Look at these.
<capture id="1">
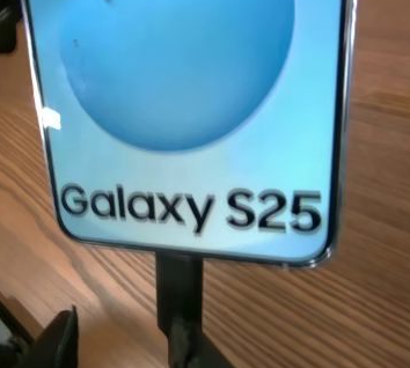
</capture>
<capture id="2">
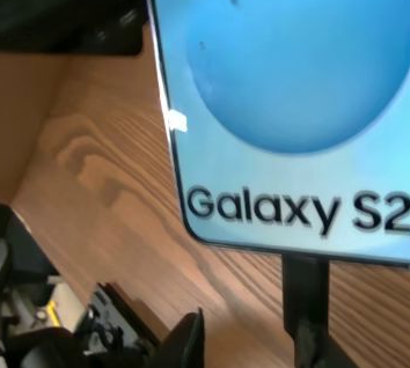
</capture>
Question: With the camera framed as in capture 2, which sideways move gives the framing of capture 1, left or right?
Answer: right

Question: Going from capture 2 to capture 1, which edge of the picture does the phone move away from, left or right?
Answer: right

